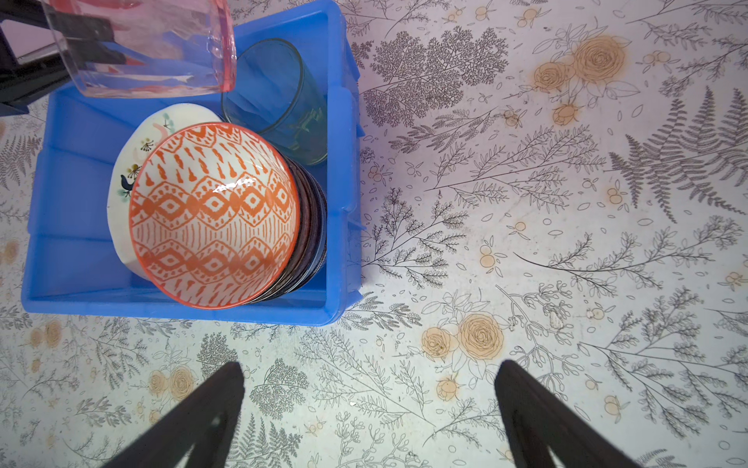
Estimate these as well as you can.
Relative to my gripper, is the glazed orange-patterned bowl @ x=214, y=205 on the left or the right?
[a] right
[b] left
[b]
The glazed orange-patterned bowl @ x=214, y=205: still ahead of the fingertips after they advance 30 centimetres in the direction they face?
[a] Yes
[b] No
[b]
